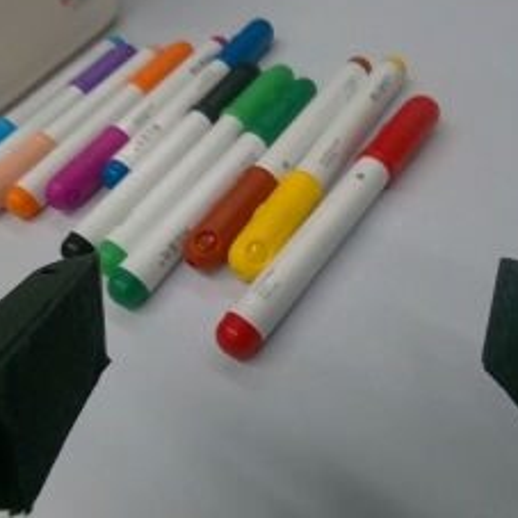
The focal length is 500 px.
Would you mind estimating how wide the yellow marker at (295, 199) is, in cm? Format: JSON

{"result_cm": 1.5}

In this image, is the red-capped marker at (247, 325) narrower than 3 centimeters? Format: JSON

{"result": true}

Is the red cap at (395, 144) nearer to the camera than the red-capped marker at (247, 325), or the other way round? Format: JSON

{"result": "red-capped marker"}

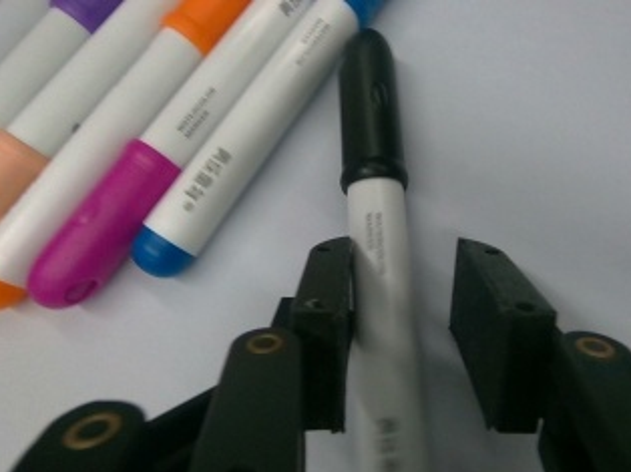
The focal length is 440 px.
Would you mind estimating how wide the magenta-capped marker at (79, 260) is, in cm? Format: JSON

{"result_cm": 1.6}

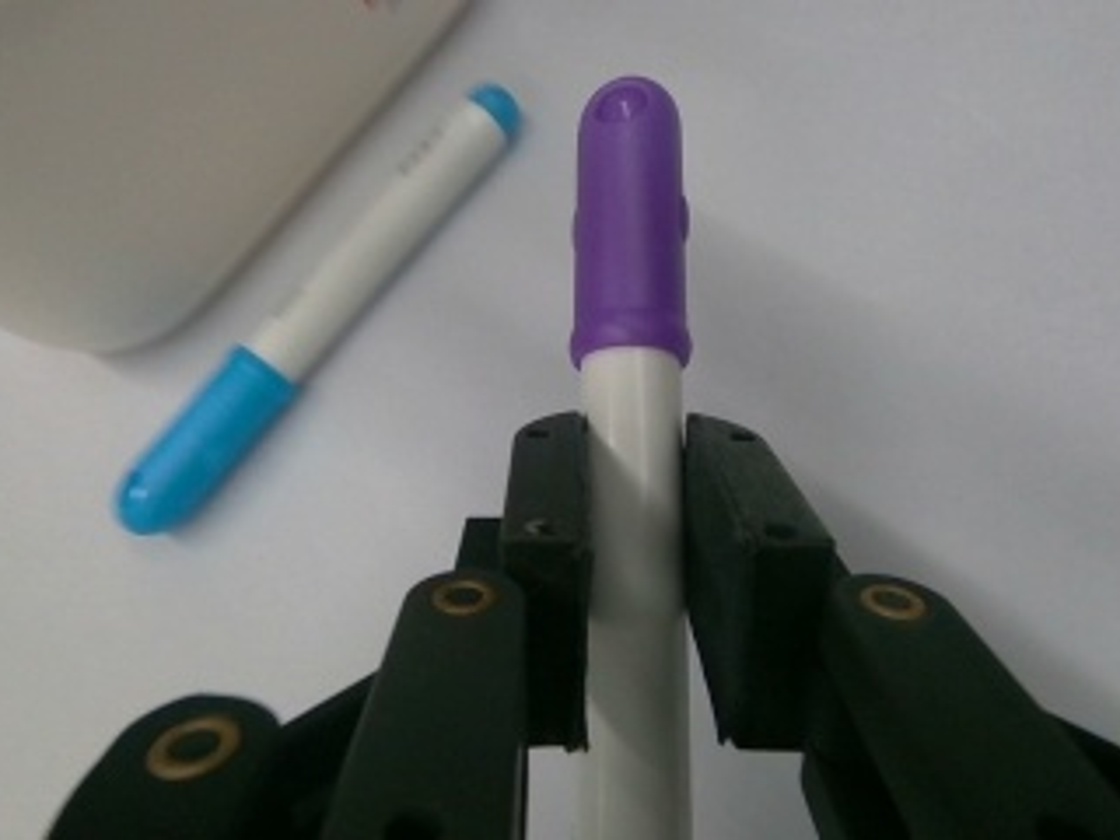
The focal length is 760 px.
Would you mind estimating how wide the purple-capped marker at (631, 225) is, in cm? Format: JSON

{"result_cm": 1.6}

